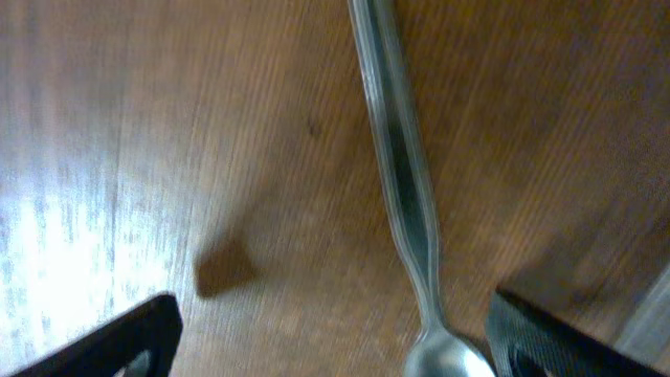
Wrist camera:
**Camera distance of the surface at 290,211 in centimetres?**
About 9.1 centimetres.

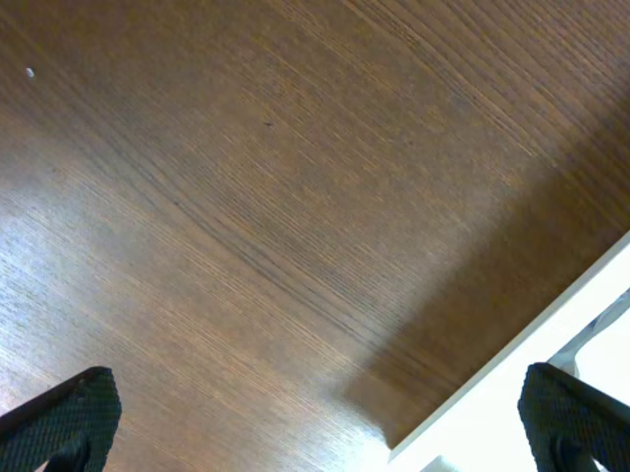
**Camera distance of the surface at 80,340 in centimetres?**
About 32.1 centimetres.

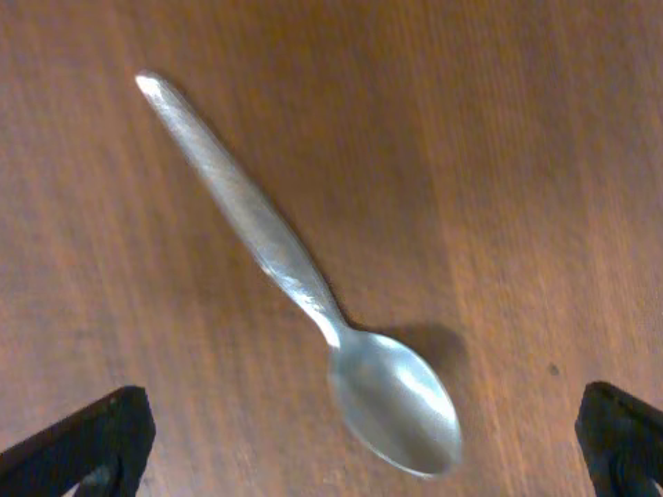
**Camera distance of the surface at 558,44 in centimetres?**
About 15.2 centimetres.

